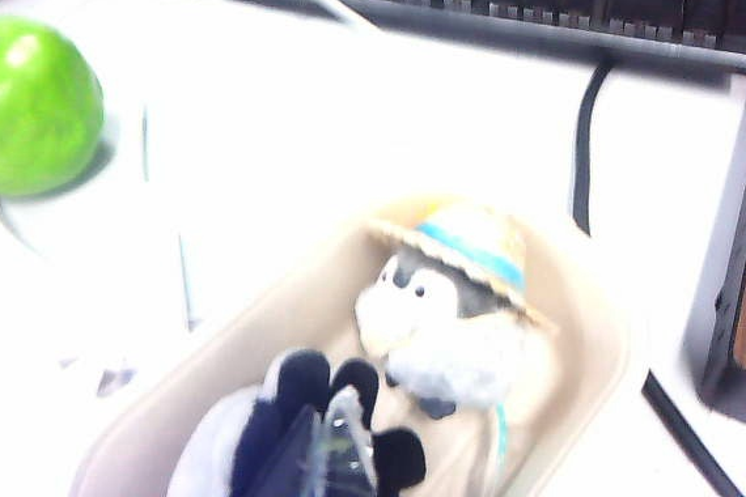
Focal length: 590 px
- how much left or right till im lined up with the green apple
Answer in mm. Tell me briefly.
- About 140 mm left, I think.
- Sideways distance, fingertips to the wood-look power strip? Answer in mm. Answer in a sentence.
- I'd say 129 mm right.
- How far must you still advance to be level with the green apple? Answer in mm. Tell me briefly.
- 163 mm more.
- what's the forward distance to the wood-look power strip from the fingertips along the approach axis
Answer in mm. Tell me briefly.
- Still 74 mm.
